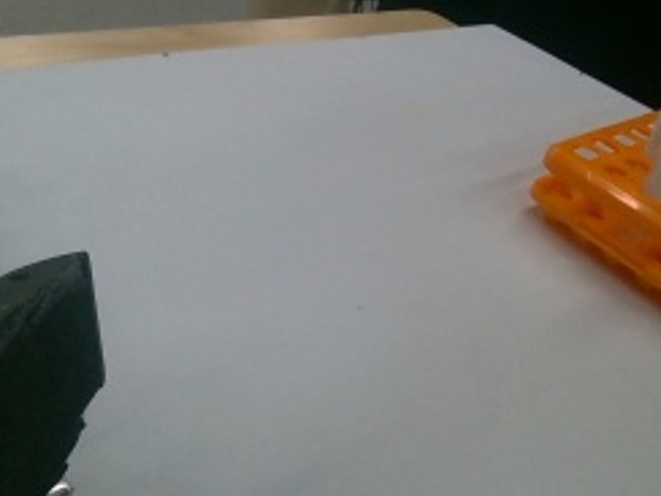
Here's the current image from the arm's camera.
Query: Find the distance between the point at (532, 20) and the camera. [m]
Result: 1.311 m
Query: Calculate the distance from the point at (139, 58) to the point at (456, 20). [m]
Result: 1.201 m
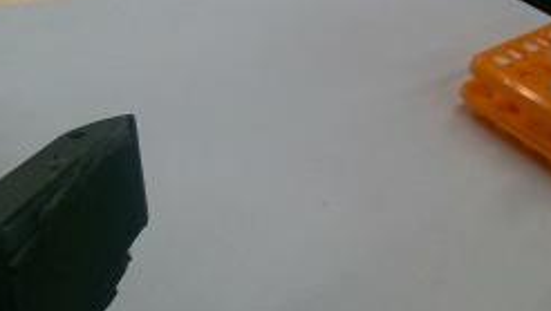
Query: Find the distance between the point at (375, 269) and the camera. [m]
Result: 0.246 m
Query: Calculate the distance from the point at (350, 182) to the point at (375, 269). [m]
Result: 0.061 m
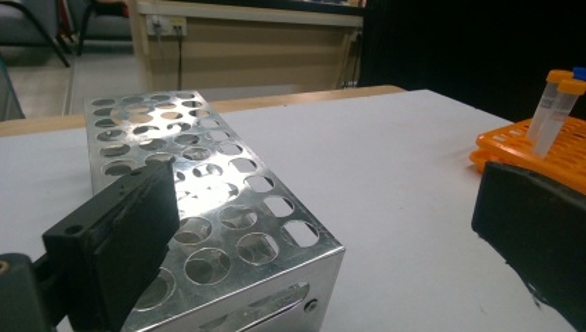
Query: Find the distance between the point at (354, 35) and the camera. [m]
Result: 1.857 m
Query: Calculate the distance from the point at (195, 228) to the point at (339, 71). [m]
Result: 1.952 m
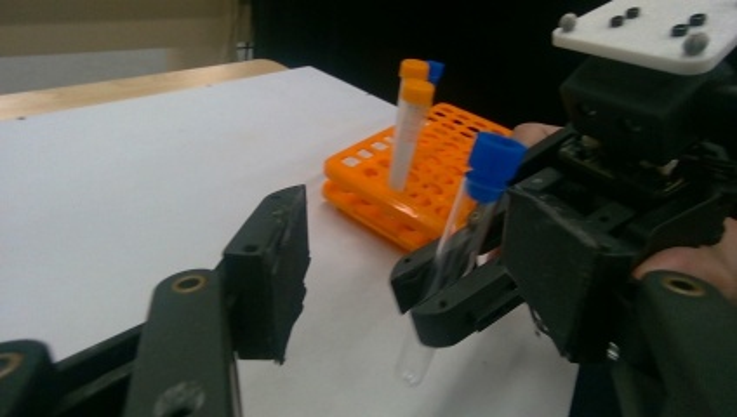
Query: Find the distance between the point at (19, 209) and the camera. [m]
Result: 0.263 m
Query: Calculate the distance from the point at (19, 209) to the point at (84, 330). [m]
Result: 0.125 m
